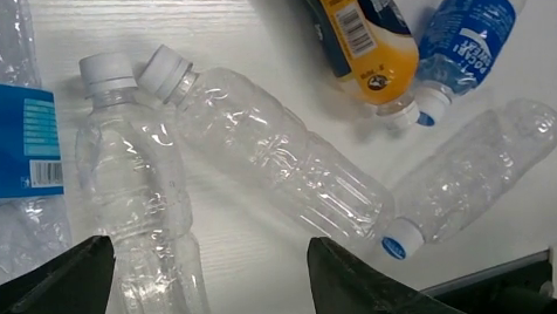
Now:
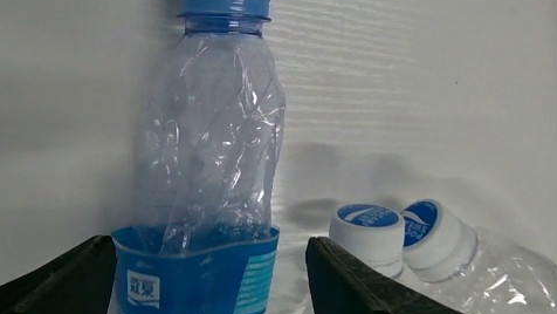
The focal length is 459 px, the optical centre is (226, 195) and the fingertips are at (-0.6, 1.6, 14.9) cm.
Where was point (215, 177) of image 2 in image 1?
out of view
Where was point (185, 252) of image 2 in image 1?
out of view
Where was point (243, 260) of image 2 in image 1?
[19, 99]
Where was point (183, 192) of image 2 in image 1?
out of view
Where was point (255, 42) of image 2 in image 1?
out of view
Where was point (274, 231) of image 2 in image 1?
[46, 90]
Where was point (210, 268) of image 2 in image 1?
out of view
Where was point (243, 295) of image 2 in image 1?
[30, 134]
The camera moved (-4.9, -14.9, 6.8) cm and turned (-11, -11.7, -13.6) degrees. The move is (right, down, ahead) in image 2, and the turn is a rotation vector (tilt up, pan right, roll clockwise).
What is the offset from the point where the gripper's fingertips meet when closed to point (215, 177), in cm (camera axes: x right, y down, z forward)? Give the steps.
Same point in image 1: out of view, so can't triangulate
Depth by eye ~ 19.8 cm
Right of the camera = (x - centre x) * depth / focal length = (215 - 226) * 19.8 / 459 = -0.5 cm
Down from the camera = (y - centre y) * depth / focal length = (177 - 195) * 19.8 / 459 = -0.8 cm
Offset = (right, down, depth) - fingertips = (-0.5, -0.8, 19.8) - (-0.6, 1.6, 14.9) = (0.1, -2.4, 4.9) cm
Between the fingers? no
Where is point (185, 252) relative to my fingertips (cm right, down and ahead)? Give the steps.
Same point in image 1: out of view, so can't triangulate
Depth by eye ~ 16.6 cm
Right of the camera = (x - centre x) * depth / focal length = (185 - 226) * 16.6 / 459 = -1.5 cm
Down from the camera = (y - centre y) * depth / focal length = (252 - 195) * 16.6 / 459 = 2.1 cm
Offset = (right, down, depth) - fingertips = (-1.5, 2.1, 16.6) - (-0.6, 1.6, 14.9) = (-0.9, 0.5, 1.7) cm
Between the fingers? maybe
